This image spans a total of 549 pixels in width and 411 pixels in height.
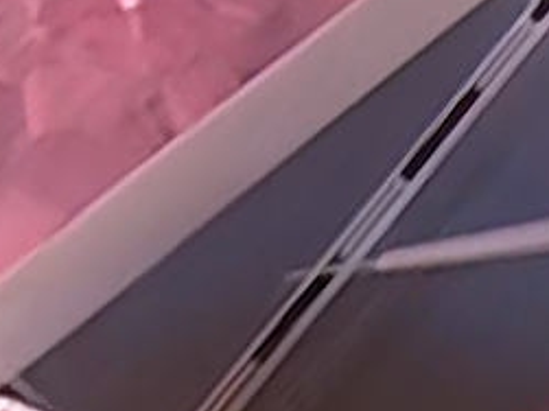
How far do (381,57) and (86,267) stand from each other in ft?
0.372

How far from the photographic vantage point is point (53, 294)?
1.234 ft

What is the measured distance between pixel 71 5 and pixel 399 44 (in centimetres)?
10.6

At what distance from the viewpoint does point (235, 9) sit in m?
0.449

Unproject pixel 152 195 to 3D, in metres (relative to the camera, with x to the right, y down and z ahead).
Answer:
(-0.034, -0.003, 0.396)

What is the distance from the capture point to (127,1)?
43.7 cm

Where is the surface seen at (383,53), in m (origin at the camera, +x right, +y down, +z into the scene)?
(0.034, -0.047, 0.425)

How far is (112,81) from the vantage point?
0.425 meters

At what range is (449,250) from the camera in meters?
0.402

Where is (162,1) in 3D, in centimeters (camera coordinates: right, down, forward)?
(-3.5, -6.5, 44.6)

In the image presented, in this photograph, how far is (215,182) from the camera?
40.6 cm

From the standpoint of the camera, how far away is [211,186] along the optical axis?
15.97 inches

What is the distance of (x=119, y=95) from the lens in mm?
421

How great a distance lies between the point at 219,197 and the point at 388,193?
1.94 inches

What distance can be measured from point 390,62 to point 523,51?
0.042m

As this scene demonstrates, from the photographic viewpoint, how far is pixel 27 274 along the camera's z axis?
0.374 meters
